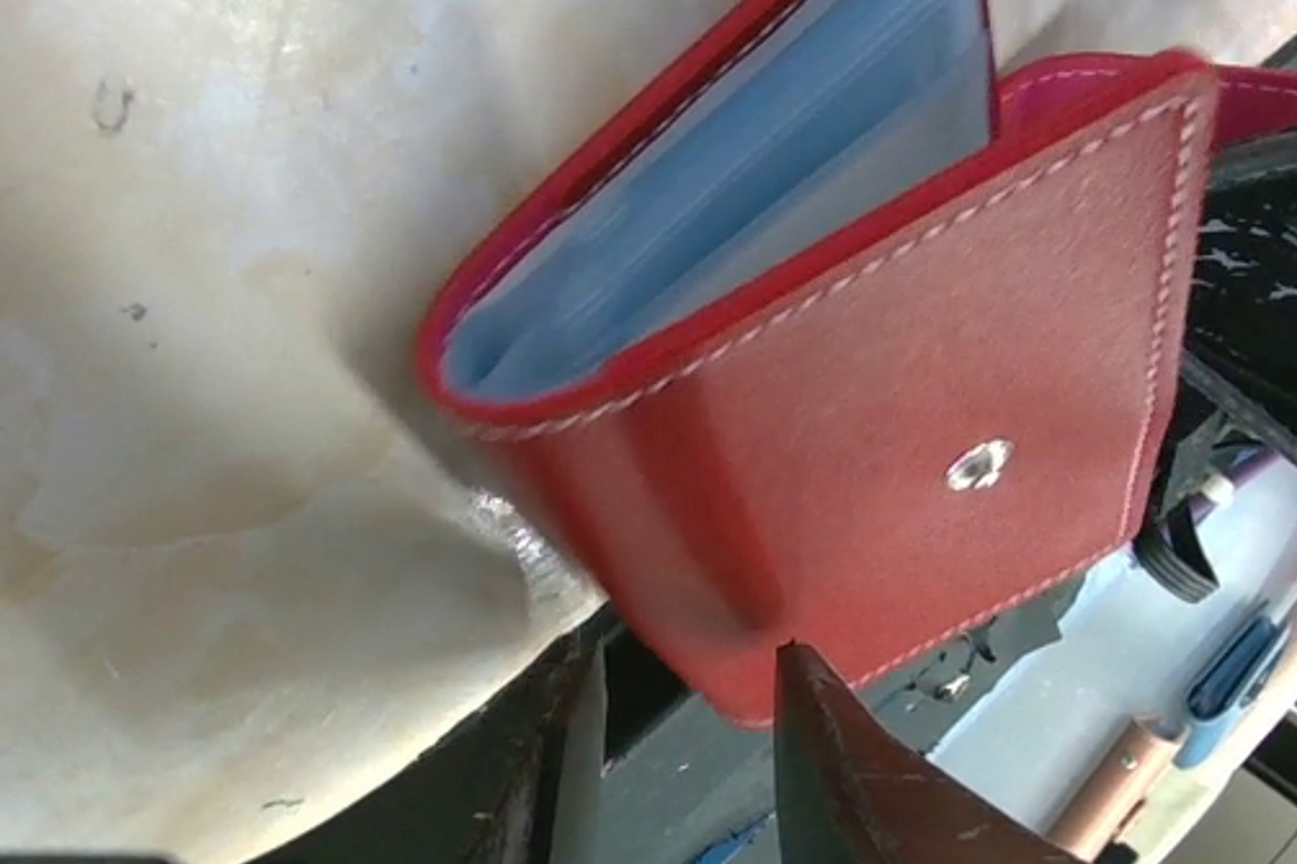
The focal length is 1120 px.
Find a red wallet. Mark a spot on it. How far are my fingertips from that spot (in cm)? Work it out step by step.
Where the fingertips would meet: pixel (681, 671), depth ≈ 14.9 cm
Red wallet: pixel (849, 460), depth ≈ 12.2 cm
Ahead = object depth - fingertip depth = 12.2 - 14.9 = -2.7 cm
Right of the fingertips ≈ 1.8 cm
Down from the fingertips ≈ -2.6 cm
Total distance = sqrt(ahead^2 + right^2 + down^2) = sqrt((-2.7)^2 + 1.8^2 + (-2.6)^2) = 4.2 cm
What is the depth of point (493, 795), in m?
0.09
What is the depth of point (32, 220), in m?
0.08
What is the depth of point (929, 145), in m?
0.12
